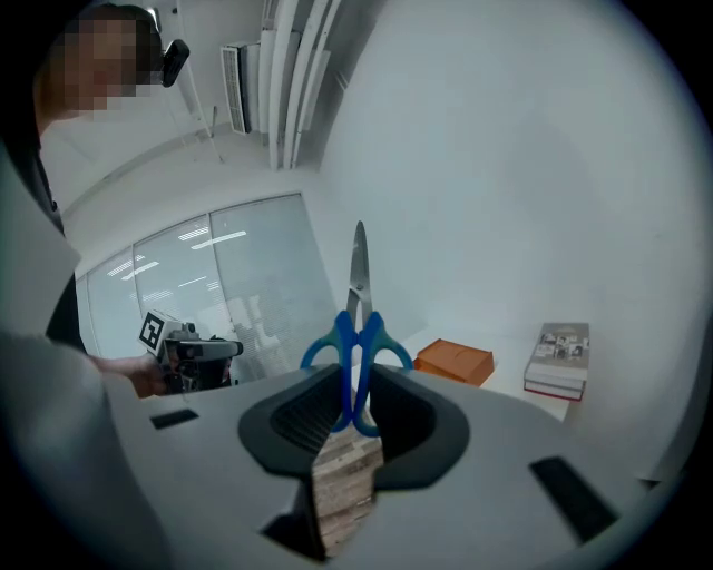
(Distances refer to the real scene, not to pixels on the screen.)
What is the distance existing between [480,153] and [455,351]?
730 millimetres

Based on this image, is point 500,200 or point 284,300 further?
point 284,300

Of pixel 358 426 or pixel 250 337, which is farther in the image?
pixel 250 337

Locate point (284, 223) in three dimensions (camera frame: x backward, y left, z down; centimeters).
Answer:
(-162.1, 76.2, -62.6)

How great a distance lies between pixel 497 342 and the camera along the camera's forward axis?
561 mm

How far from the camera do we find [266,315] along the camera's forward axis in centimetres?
147.7

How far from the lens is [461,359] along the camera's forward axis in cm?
47.9

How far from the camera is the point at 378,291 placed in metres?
1.38

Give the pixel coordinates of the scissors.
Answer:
(358, 333)

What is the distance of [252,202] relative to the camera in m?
1.50

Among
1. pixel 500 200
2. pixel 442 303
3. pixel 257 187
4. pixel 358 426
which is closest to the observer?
pixel 358 426

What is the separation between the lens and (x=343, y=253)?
64.95 inches

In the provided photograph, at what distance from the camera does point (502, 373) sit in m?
0.40

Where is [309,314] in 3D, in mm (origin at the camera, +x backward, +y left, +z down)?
(-1626, 484, 315)

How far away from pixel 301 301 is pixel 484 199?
1.59 metres

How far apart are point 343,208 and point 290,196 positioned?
689mm

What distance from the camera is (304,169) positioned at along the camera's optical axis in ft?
5.68

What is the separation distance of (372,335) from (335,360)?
1.79 m
